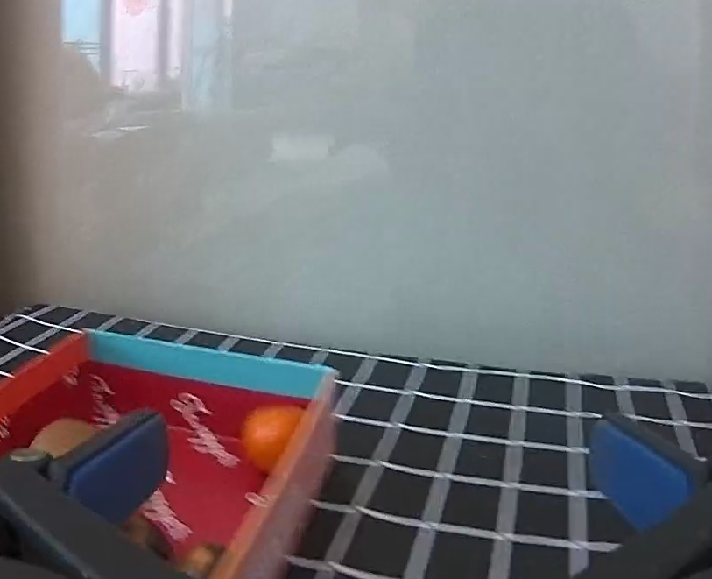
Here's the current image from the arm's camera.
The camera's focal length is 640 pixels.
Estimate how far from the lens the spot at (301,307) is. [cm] 59.5 centimetres.
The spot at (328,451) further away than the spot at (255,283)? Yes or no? No.
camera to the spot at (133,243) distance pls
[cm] 62.5 centimetres.
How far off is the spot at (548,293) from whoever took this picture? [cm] 53.3 centimetres.
